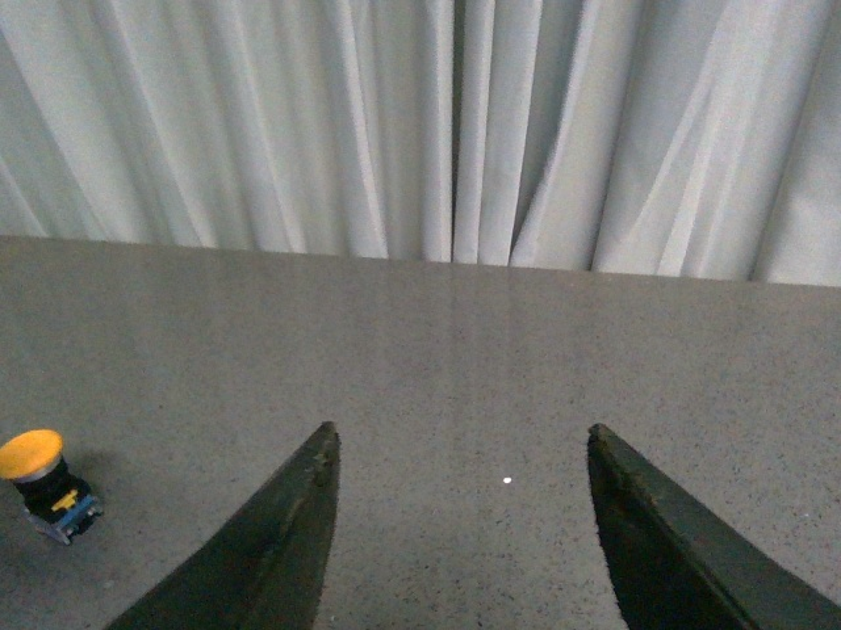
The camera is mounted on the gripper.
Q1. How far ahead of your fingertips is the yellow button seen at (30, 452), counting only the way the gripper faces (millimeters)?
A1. Roughly 162 mm.

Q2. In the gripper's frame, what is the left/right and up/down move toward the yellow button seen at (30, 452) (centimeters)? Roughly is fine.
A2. Go 25 cm to the left and 16 cm down.

